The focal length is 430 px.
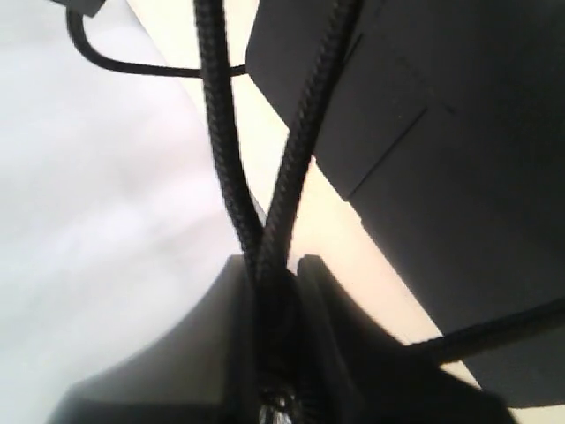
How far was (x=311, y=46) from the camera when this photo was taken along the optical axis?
0.608 ft

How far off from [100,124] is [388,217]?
0.371 m

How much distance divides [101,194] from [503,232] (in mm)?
381

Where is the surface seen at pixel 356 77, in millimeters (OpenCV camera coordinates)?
(28, -43, 162)

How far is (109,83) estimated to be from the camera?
0.487m

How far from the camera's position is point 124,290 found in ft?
1.315

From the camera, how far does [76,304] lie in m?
0.383

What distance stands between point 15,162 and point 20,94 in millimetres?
80

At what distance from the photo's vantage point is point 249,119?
40.9 centimetres

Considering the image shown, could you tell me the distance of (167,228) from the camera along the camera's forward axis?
43.8cm

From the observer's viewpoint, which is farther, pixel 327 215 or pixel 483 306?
pixel 327 215

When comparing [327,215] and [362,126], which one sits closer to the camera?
[362,126]

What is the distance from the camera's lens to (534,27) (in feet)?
0.370

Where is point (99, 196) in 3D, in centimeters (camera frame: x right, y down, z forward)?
(-17.9, 0.4, 43.0)

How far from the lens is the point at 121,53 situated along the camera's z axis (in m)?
0.510

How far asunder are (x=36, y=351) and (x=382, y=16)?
1.209 feet

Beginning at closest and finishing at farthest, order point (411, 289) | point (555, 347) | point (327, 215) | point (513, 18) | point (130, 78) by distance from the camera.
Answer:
1. point (513, 18)
2. point (555, 347)
3. point (411, 289)
4. point (327, 215)
5. point (130, 78)

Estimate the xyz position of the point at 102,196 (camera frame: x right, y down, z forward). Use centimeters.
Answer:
(-17.6, 0.4, 43.2)

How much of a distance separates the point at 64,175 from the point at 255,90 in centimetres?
21.0

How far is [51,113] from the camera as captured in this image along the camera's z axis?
452mm

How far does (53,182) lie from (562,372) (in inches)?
16.62

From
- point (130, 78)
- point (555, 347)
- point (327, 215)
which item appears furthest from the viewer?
point (130, 78)

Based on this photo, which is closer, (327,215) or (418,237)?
(418,237)
